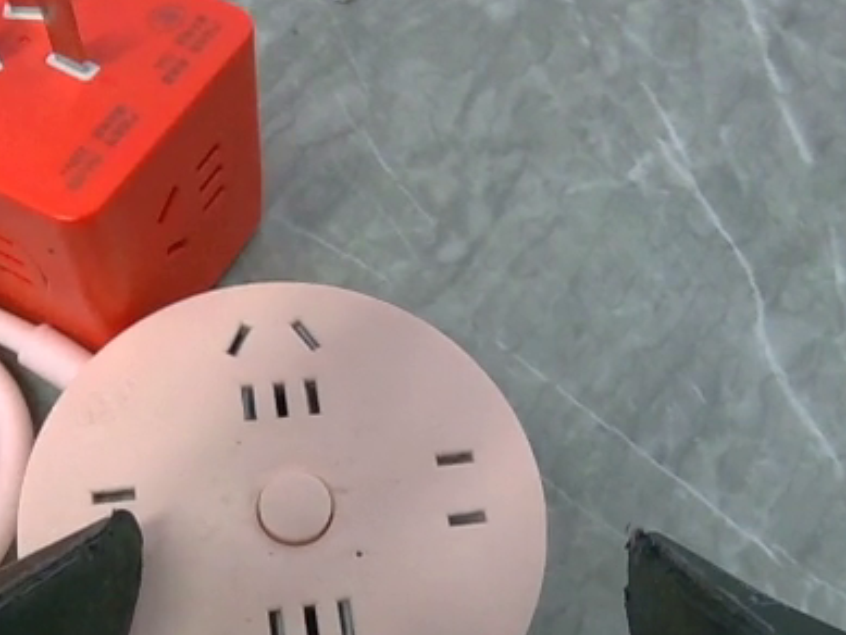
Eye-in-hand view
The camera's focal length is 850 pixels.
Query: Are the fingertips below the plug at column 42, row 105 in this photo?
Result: Yes.
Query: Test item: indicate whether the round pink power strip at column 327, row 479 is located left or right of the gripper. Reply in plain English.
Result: To grasp the round pink power strip at column 327, row 479, the jaws have to slide left.
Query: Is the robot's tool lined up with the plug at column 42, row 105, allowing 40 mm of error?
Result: no
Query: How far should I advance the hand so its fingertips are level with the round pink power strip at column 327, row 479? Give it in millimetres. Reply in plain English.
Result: The approach-axis offset between the TCP and the round pink power strip at column 327, row 479 is 21 mm.
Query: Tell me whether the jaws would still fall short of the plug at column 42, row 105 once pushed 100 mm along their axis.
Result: no
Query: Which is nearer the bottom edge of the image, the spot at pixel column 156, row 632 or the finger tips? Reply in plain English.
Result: The spot at pixel column 156, row 632 is nearer the bottom of the image than the finger tips.
